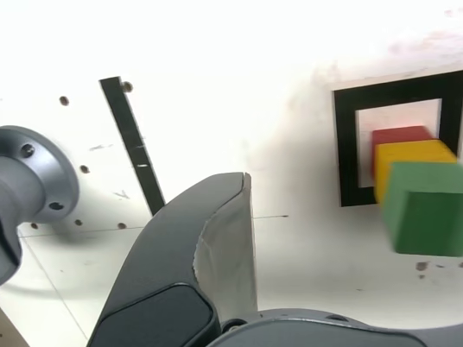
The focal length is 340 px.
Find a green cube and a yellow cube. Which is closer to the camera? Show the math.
Green cube: at (434, 203), depth ≈ 17.3 cm
Yellow cube: at (433, 150), depth ≈ 21.7 cm
Compare the depths: 17.3 < 21.7
Closer: green cube
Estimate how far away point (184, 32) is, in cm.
25.7
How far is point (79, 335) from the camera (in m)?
0.480
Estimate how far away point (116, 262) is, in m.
0.394
